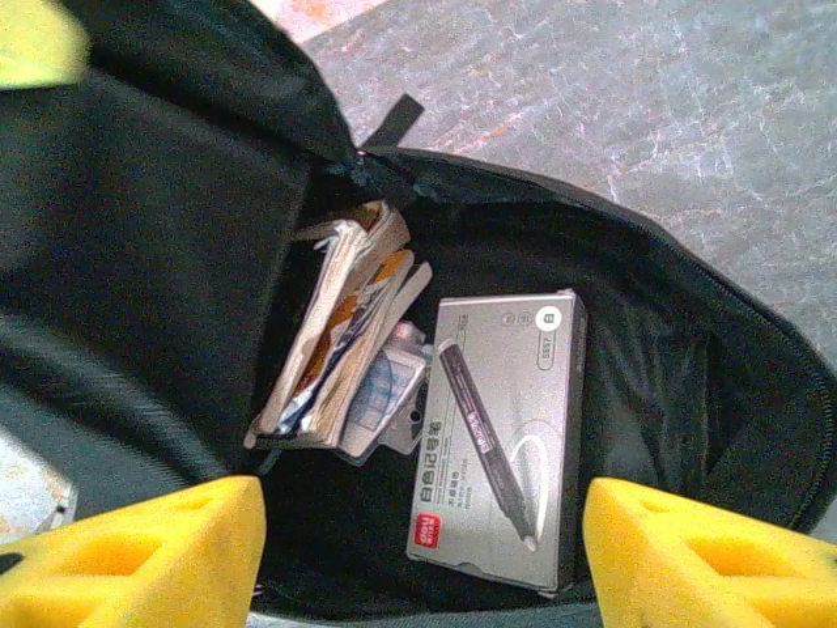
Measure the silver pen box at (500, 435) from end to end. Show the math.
Real span ≈ 14.8 cm
Edges: (487, 578), (513, 295)
Apparent span = sqrt((513 - 487)^2 + (578 - 295)^2) = 284 px
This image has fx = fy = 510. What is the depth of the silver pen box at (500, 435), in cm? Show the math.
Depth = focal length * real span / apparent span = 510 * 14.8 / 284 = 26.6 cm
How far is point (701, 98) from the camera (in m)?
0.341
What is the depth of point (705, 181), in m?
0.319
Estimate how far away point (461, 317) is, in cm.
30.6
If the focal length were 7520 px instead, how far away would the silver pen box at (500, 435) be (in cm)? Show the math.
Depth = focal length * real span / apparent span = 7520 * 14.8 / 284 = 391.9 cm
